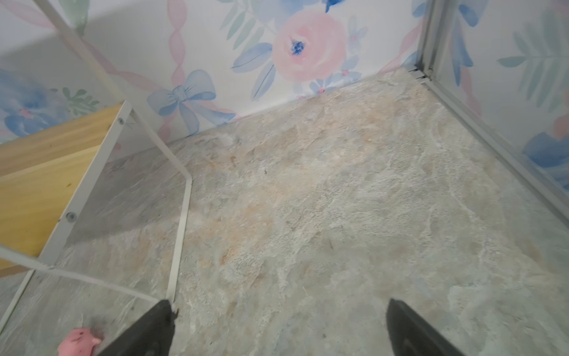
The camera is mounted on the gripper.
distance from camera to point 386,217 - 0.289 m
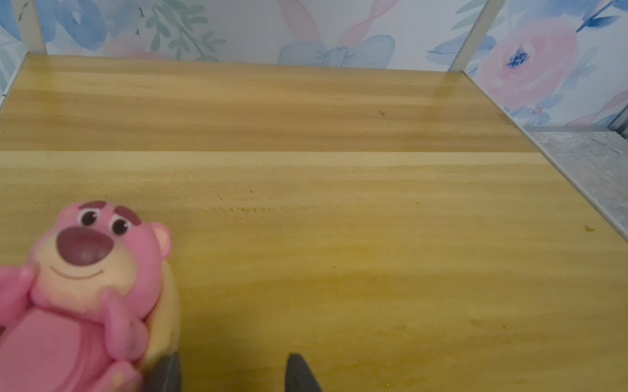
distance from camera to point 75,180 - 0.137 m
